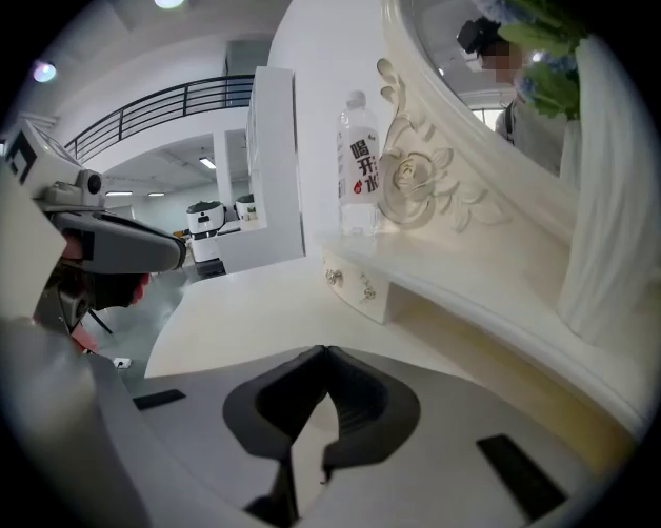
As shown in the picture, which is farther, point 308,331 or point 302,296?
point 302,296

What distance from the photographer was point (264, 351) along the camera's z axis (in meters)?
0.161

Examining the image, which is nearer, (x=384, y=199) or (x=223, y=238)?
(x=384, y=199)

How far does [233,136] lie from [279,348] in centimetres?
366.9

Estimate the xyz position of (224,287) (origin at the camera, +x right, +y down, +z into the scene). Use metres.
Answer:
(-0.224, 0.049, 0.298)

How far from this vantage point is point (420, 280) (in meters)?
0.123

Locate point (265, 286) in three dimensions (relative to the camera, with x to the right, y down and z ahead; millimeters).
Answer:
(-128, 44, 298)

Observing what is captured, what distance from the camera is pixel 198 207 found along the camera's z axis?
1.674 m

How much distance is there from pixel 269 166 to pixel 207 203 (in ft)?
5.087

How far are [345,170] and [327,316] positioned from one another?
20.7cm

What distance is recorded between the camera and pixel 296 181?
990mm

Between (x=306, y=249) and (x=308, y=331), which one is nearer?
(x=308, y=331)

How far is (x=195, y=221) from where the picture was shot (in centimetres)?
166.9

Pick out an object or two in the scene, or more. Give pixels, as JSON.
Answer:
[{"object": "water bottle", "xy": [358, 166]}]

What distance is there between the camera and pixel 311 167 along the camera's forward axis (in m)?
0.744

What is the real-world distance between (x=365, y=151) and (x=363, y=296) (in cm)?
19.4

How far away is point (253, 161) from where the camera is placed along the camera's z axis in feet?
3.615

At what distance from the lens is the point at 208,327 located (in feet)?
0.629
